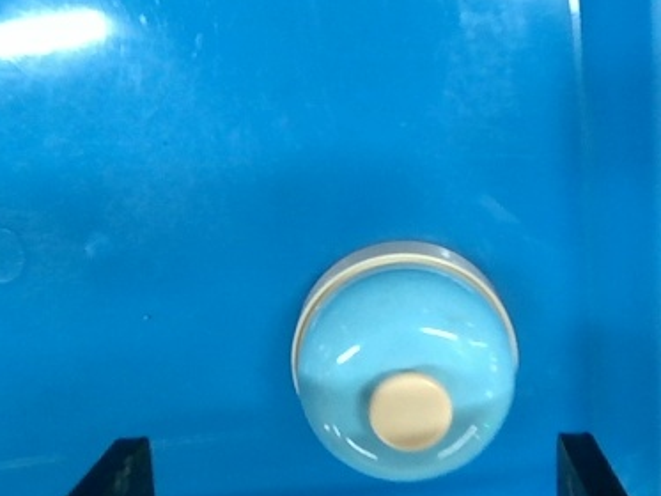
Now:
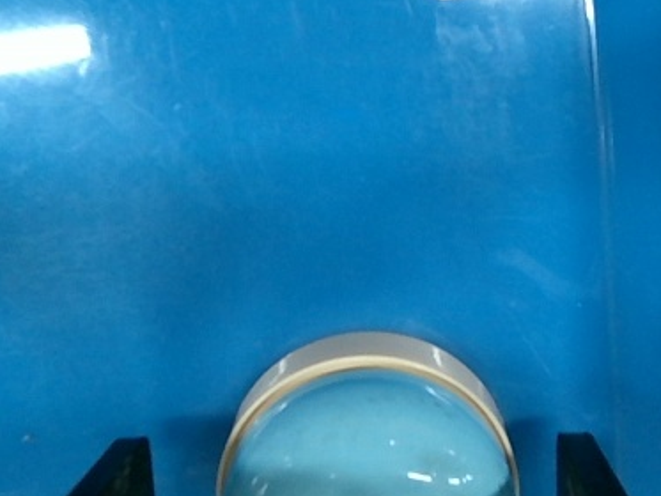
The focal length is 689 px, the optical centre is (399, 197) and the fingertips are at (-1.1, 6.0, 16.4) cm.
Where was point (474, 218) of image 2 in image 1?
[484, 157]
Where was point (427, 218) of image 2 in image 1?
[450, 156]
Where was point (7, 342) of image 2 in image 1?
[135, 245]
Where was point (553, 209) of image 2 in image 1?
[545, 151]
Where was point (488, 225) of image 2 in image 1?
[494, 164]
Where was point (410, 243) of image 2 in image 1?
[436, 175]
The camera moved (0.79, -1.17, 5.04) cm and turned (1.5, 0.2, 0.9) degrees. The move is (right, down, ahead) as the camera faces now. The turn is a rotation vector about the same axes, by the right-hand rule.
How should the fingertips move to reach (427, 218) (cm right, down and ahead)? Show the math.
Match in image 1: (450, 156)
Lens distortion: small
With the camera's turn undone = (450, 156) rotated by (-1.5, -0.2, -0.9) degrees = (447, 173)
Disparity in y = 173 − 218 = -45 px
Pixels from centre = 173 − 197 = -24 px
Depth = (focal length × move down − pixels from centre × move ahead) ÷ disparity = (689 × (-1.17) − (-24) × 5.04) ÷ (-45) = (-806.13 − (-120.96)) ÷ (-45) = -685.17 ÷ (-45) = 15.2 cm
Right of the camera = (x − centre x) × depth ÷ focal length = (427 − 399) × 15.2 ÷ 689 = 0.6 cm
Down from the camera = (y − centre y) × depth ÷ focal length = (218 − 197) × 15.2 ÷ 689 = 0.5 cm
From the fingertips = (right, down, depth) − fingertips = (0.6, 0.5, 15.2) − (-1.1, 6.0, 16.4) = (1.7, -5.5, -1.2) cm
Would the fingertips close on that exact spot? no
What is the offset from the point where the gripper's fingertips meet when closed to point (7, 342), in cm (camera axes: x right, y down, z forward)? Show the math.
Match in image 1: (135, 245)
Lens distortion: small
With the camera's turn undone = (135, 245) rotated by (-1.5, -0.2, -0.9) degrees = (133, 267)
Disparity in x = 133 − 7 = 126 px
Pixels from centre = 133 − 399 = -266 px
Depth = (focal length × move right − pixels from centre × move ahead) ÷ disparity = (689 × 0.79 − (-266) × 5.04) ÷ 126 = (544.31 − (-1340.64)) ÷ 126 = 1884.95 ÷ 126 = 15.0 cm
Right of the camera = (x − centre x) × depth ÷ focal length = (7 − 399) × 15.0 ÷ 689 = -8.5 cm
Down from the camera = (y − centre y) × depth ÷ focal length = (342 − 197) × 15.0 ÷ 689 = 3.2 cm
From the fingertips = (right, down, depth) − fingertips = (-8.5, 3.2, 15.0) − (-1.1, 6.0, 16.4) = (-7.4, -2.8, -1.4) cm
Would the fingertips close on that exact spot? no
